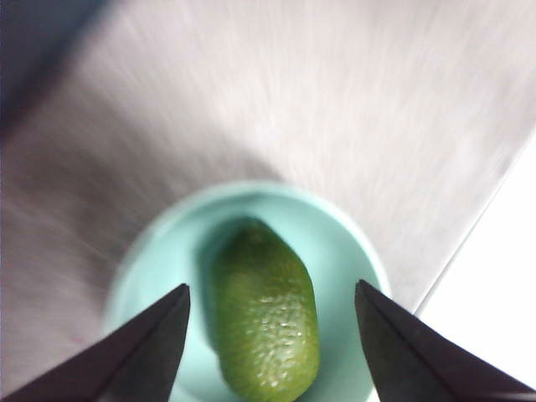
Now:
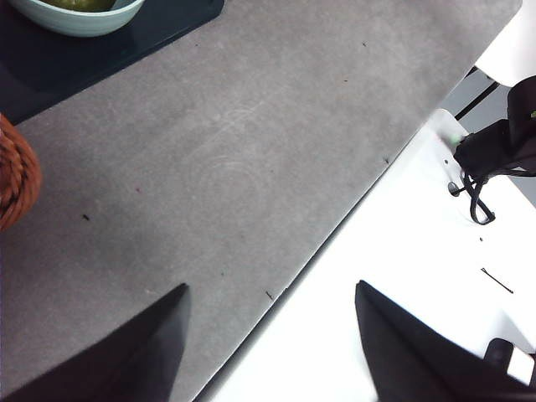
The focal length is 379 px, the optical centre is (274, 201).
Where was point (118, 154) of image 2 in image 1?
[33, 288]
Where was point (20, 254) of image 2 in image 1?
out of view
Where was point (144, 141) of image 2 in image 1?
[73, 251]
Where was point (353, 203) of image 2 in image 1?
[441, 264]
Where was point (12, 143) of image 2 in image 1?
out of view
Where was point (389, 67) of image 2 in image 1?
out of view
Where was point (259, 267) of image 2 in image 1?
out of view
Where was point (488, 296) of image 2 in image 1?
out of view
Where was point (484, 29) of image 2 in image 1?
out of view
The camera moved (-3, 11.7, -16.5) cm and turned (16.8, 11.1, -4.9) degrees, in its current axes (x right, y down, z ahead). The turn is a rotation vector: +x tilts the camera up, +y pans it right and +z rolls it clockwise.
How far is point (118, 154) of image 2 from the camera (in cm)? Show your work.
Match in image 1: (33, 288)
Lens distortion: small
Without the rotation = (33, 288) rotated by (-16.8, -11.1, 4.9) degrees = (-144, 414)
Parallax in x = -144 − 118 = -262 px
Pixels from centre = -144 − 274 = -418 px
Depth = (focal length × move right − pixels from centre × move ahead) / parallax = (379 × (-3) − (-418) × (-16.5)) / (-262) = (-1137 − 6897) / (-262) = -8034 / (-262) = 30.7 cm
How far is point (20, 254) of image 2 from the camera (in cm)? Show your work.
Match in image 1: out of view, so can't triangulate
Estimated depth ≈ 25.7 cm
